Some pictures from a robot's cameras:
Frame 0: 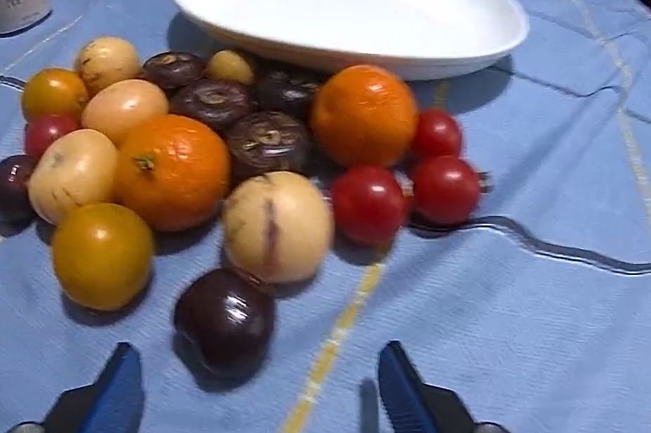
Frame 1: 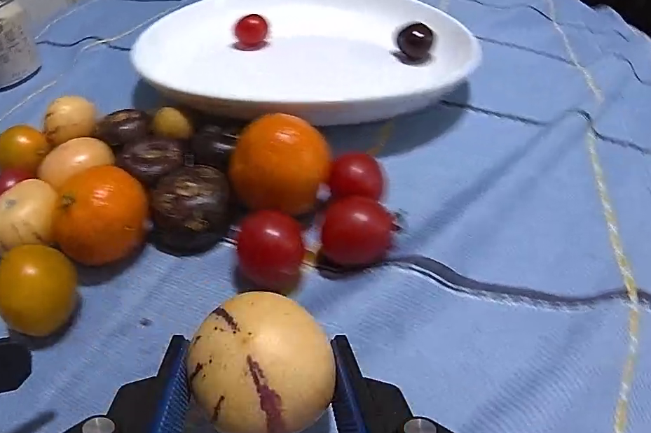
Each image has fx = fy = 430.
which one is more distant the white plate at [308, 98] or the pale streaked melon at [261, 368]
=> The white plate lies farther out.
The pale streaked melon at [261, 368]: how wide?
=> That'd be about 1.5 inches.
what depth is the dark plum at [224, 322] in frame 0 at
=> Looks like 4.8 inches.
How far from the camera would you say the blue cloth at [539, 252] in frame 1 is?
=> Roughly 6.8 inches.
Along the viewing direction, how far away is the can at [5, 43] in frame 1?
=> Around 13.4 inches.
